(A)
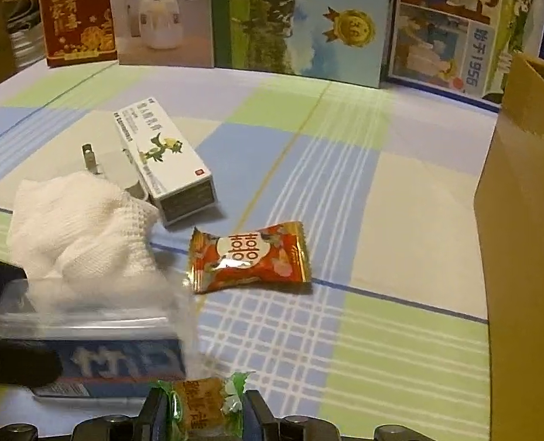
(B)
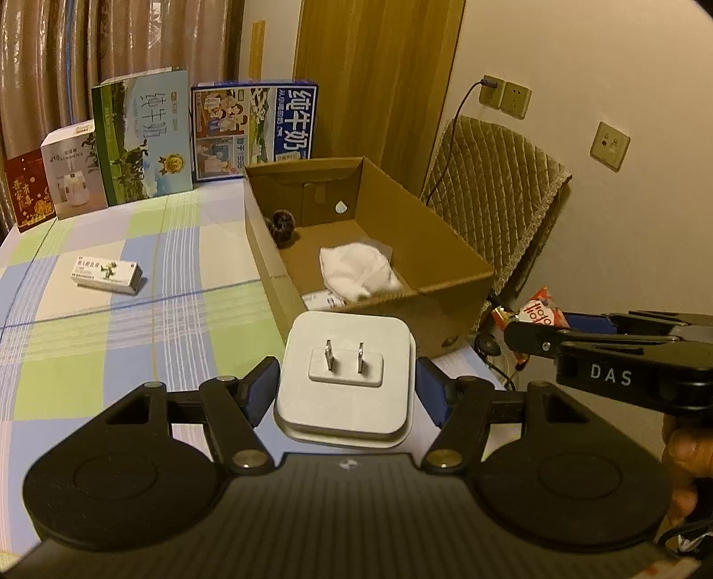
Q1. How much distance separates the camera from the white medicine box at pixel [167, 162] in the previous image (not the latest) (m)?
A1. Roughly 0.278m from the viewpoint.

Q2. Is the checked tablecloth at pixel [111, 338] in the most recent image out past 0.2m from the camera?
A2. Yes

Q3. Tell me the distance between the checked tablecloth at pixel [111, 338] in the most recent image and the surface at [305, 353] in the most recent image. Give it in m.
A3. Just about 0.358m.

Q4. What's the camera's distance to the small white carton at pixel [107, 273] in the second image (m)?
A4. Around 0.390m.

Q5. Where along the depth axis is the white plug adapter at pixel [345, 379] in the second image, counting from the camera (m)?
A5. Somewhere near 0.125m.

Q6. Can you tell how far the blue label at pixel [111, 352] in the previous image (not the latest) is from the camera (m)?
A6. Roughly 0.131m from the viewpoint.

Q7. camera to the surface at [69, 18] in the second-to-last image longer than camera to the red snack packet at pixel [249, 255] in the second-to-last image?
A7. Yes

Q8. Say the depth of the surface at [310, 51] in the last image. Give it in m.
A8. It's 0.663m away.

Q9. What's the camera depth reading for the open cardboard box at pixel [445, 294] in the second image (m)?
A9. Looks like 0.309m.

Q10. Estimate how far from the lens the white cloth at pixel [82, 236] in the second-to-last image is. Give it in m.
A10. Approximately 0.207m.

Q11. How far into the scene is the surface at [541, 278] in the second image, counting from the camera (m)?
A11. 0.777m from the camera.

